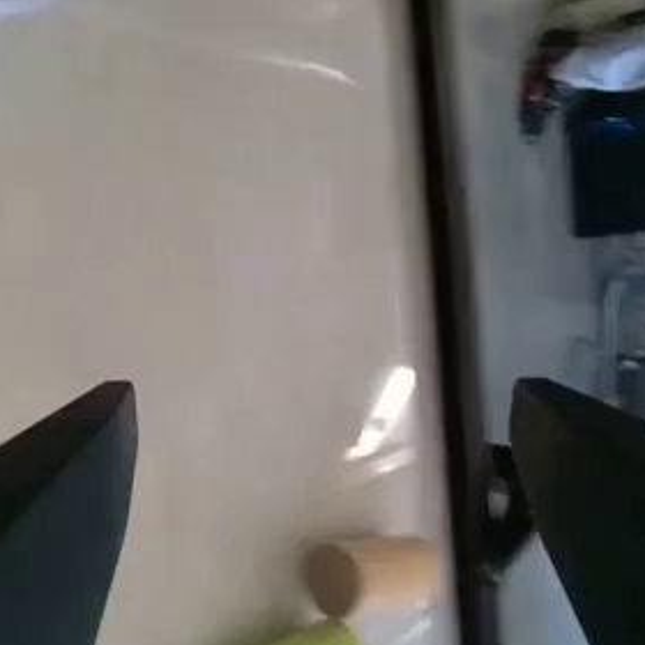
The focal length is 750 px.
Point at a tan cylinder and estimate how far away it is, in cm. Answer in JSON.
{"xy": [367, 574], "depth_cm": 30.7}
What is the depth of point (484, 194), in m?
2.220
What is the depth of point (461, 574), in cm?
39.7
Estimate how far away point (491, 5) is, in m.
2.324
